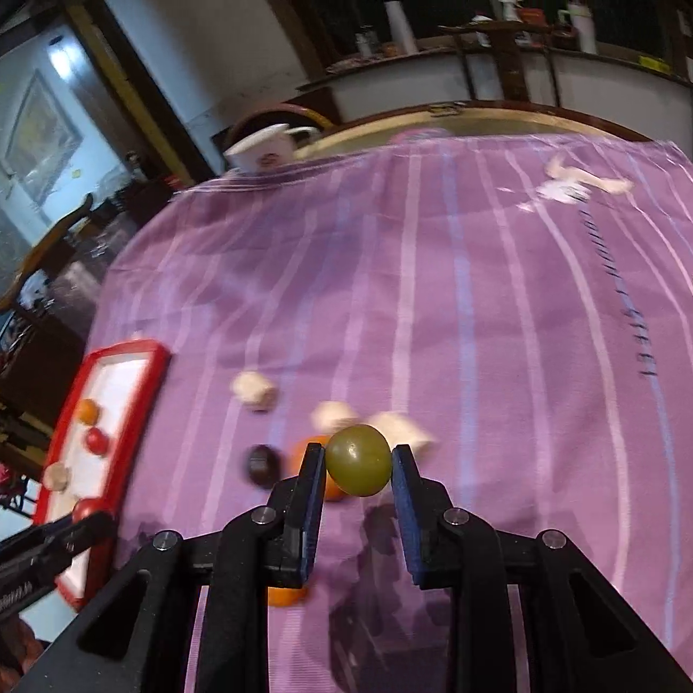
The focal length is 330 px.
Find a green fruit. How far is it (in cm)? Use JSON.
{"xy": [357, 460], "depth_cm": 11.5}
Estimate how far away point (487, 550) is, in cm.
6.3
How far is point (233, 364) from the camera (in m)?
0.267
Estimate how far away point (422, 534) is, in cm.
7.3
